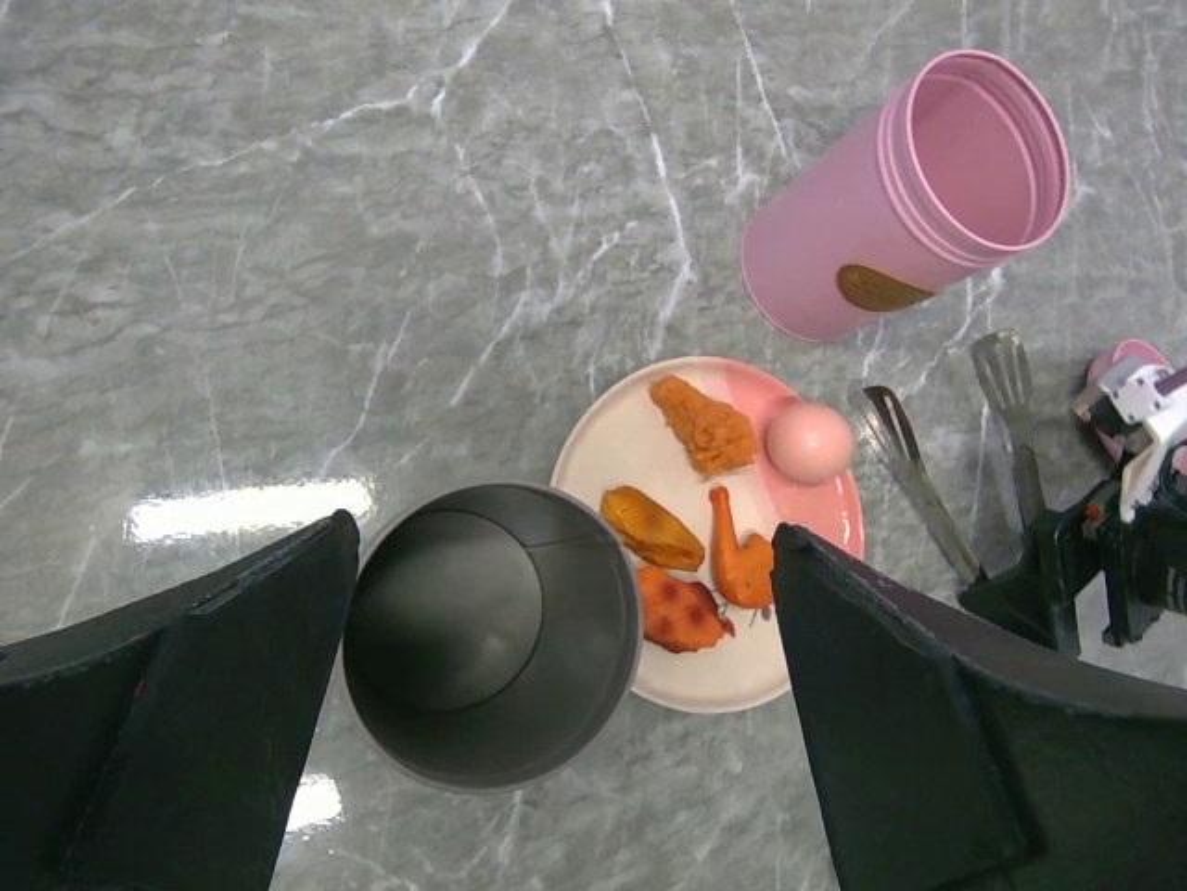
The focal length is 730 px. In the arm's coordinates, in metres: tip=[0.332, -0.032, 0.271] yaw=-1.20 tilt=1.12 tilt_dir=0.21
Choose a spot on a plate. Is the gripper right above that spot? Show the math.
Plate: at (624, 444)
Spot straight below the gripper: (432, 578)
Error right in the picture ≈ 0.106 m
Error up in the picture ≈ 0.080 m
Picture right, in the arm's axes = (cos(yaw), sin(yaw)) = (cos(-1.20), sin(-1.20)) = (0.362, -0.932)
Picture up, in the arm's axes = (-sin(yaw), cos(yaw)) = (0.932, 0.362)
Move = error right × picture right + error up × picture up = 0.106 × (0.362, -0.932) + 0.080 × (0.932, 0.362) = (0.113, -0.070) m
Target = tip + move = (0.332, -0.032) + (0.113, -0.070) = (0.445, -0.102) m
Length of the move = √(0.113² + (-0.070)²) = 0.133 m
Lined up (within 0.02 m)? 0.133 ≥ 0.02, so no
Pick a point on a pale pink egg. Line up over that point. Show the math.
Pale pink egg: at (809, 437)
Spot straight below the gripper: (432, 578)
Error right in the picture ≈ 0.207 m
Error up in the picture ≈ 0.084 m
Picture right, in the arm's axes = (cos(yaw), sin(yaw)) = (cos(-1.20), sin(-1.20)) = (0.362, -0.932)
Picture up, in the arm's axes = (-sin(yaw), cos(yaw)) = (0.932, 0.362)
Move = error right × picture right + error up × picture up = 0.207 × (0.362, -0.932) + 0.084 × (0.932, 0.362) = (0.153, -0.163) m
Target = tip + move = (0.332, -0.032) + (0.153, -0.163) = (0.485, -0.195) m
Length of the move = √(0.153² + (-0.163)²) = 0.224 m
Lined up to begin with (within 0.02 m)? 0.224 ≥ 0.02, so no
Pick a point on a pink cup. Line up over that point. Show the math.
Pink cup: at (950, 180)
Spot straight below the gripper: (432, 578)
Error right in the picture ≈ 0.278 m
Error up in the picture ≈ 0.233 m
Picture right, in the arm's axes = (cos(yaw), sin(yaw)) = (cos(-1.20), sin(-1.20)) = (0.362, -0.932)
Picture up, in the arm's axes = (-sin(yaw), cos(yaw)) = (0.932, 0.362)
Move = error right × picture right + error up × picture up = 0.278 × (0.362, -0.932) + 0.233 × (0.932, 0.362) = (0.318, -0.175) m
Target = tip + move = (0.332, -0.032) + (0.318, -0.175) = (0.650, -0.207) m
Length of the move = √(0.318² + (-0.175)²) = 0.363 m
Lined up to begin with (within 0.02 m)? 0.363 ≥ 0.02, so no
